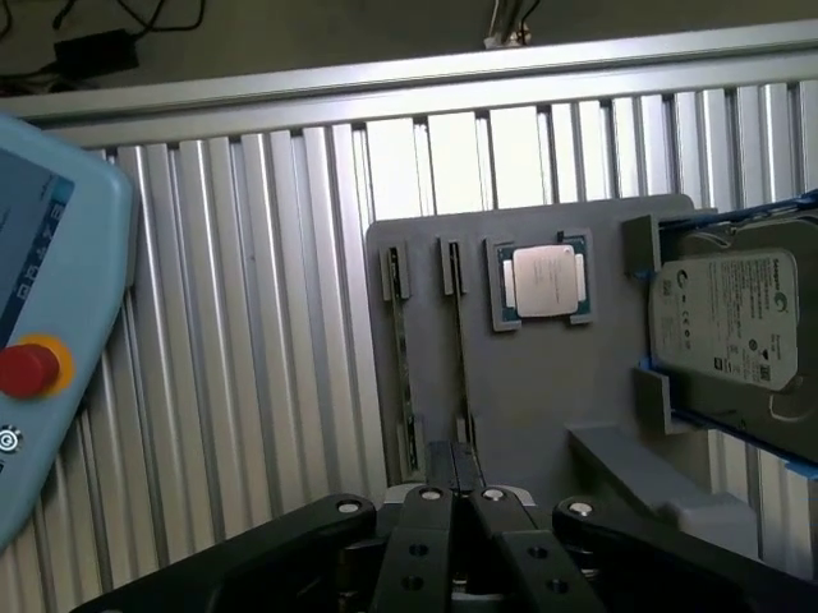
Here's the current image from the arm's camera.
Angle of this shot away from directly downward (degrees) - 2°
